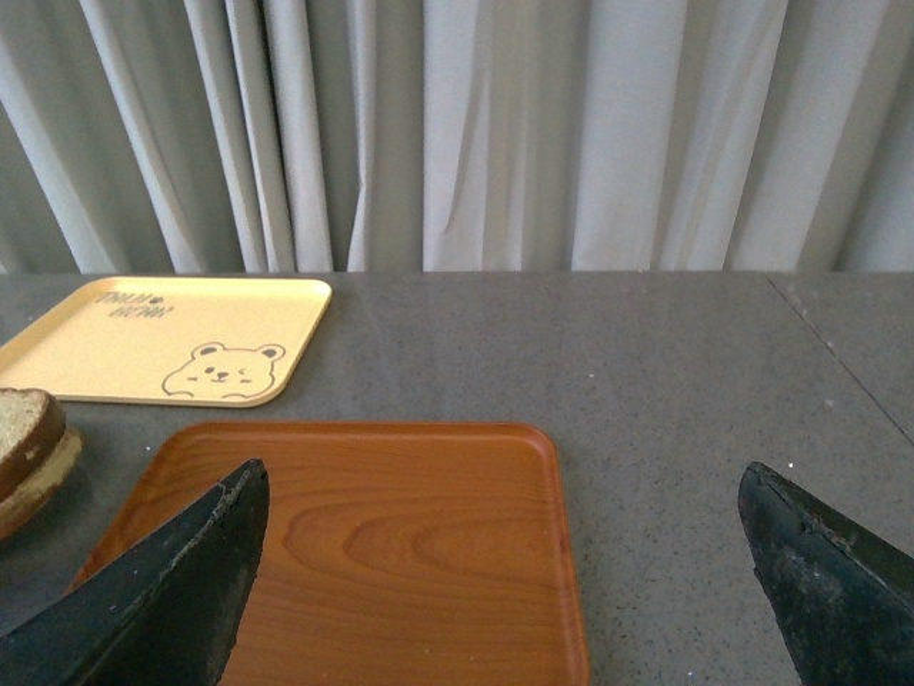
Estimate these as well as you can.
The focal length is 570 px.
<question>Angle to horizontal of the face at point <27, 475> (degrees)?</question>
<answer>~70 deg.</answer>
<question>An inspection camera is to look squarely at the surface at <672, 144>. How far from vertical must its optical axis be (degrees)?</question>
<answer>~88 deg.</answer>
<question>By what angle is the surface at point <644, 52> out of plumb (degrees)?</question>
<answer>~5 deg.</answer>
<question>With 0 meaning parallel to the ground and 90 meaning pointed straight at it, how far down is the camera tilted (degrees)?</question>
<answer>~33 deg.</answer>
